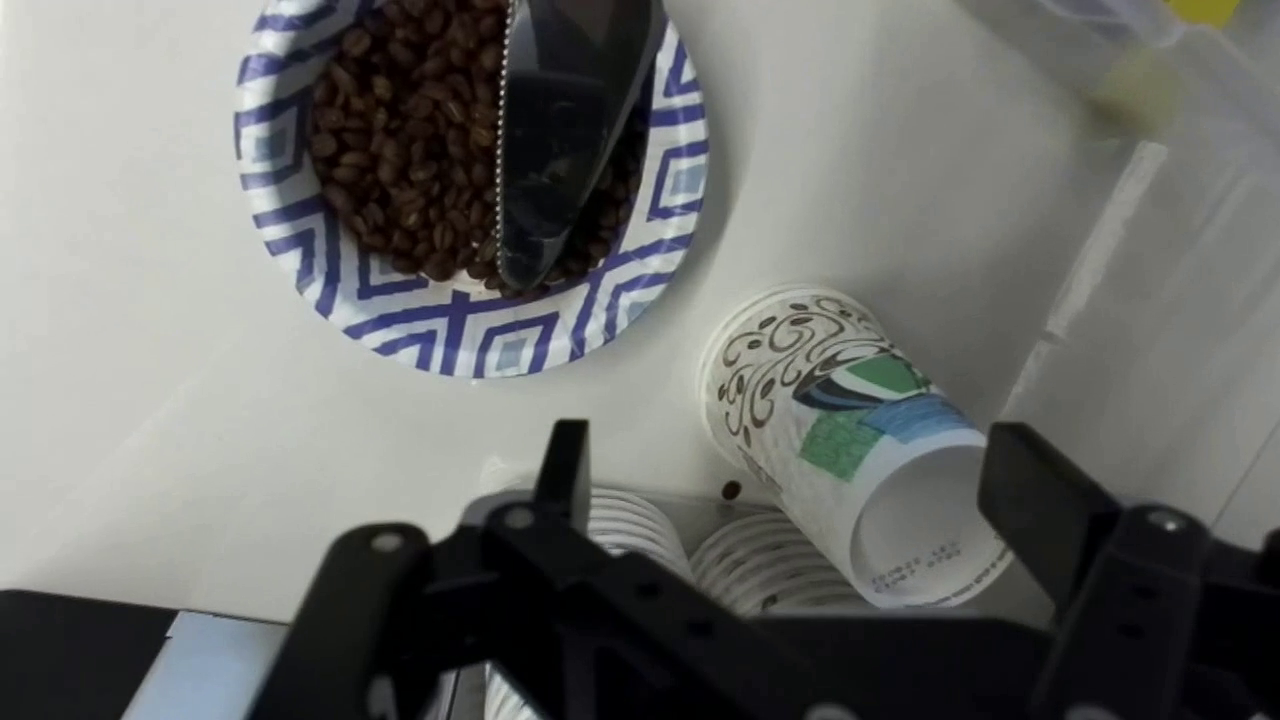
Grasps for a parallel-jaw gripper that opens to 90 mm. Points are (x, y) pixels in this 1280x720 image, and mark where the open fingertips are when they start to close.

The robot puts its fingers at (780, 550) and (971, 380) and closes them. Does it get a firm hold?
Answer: Yes

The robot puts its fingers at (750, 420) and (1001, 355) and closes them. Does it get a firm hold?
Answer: No

